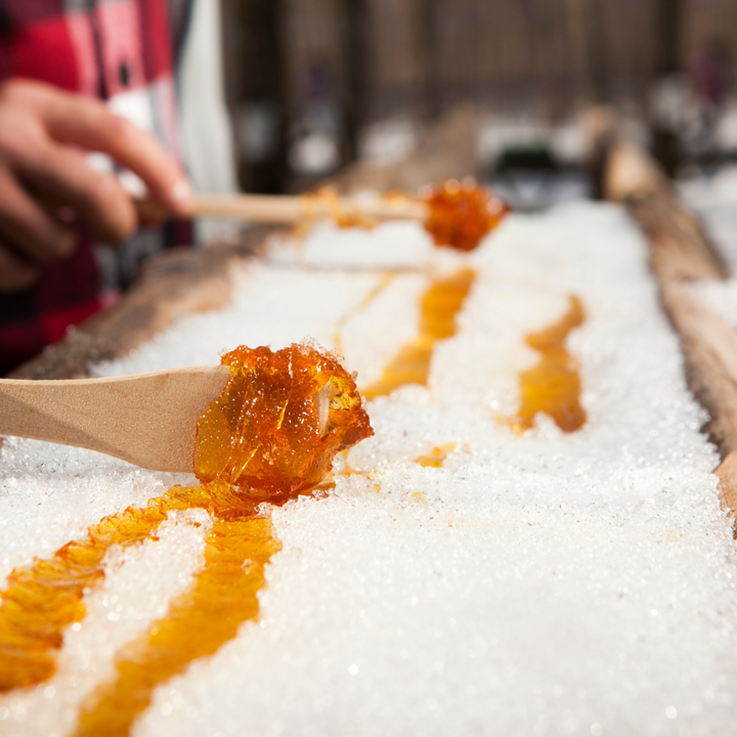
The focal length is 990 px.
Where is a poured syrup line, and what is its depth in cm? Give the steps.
Pixel: (553, 377)
Edges: (528, 429), (569, 297)
Apparent span = √((569 − 528)² + (429 − 297)²) = 138 px
Physical span ≈ 4.7 cm
Distance from the camera = focal length × physical span / apparent span = 990 × 4.7 / 138 = 33.7 cm
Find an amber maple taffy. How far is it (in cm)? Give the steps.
Pixel: (442, 204)
Edges: (305, 210), (506, 214)
Apparent span = √((506 − 305)² + (214 − 210)²) = 201 px
Physical span ≈ 9.2 cm
Distance from the camera = focal length × physical span / apparent span = 990 × 9.2 / 201 = 45.3 cm
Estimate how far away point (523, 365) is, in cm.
35.2
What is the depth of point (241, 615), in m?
0.253
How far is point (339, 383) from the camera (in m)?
0.280
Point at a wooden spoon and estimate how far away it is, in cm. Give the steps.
Pixel: (287, 207)
Edges: (135, 205), (428, 209)
Apparent span = √((428 − 135)² + (209 − 205)²) = 293 px
Physical span ≈ 13.5 cm
Distance from the camera = focal length × physical span / apparent span = 990 × 13.5 / 293 = 45.6 cm
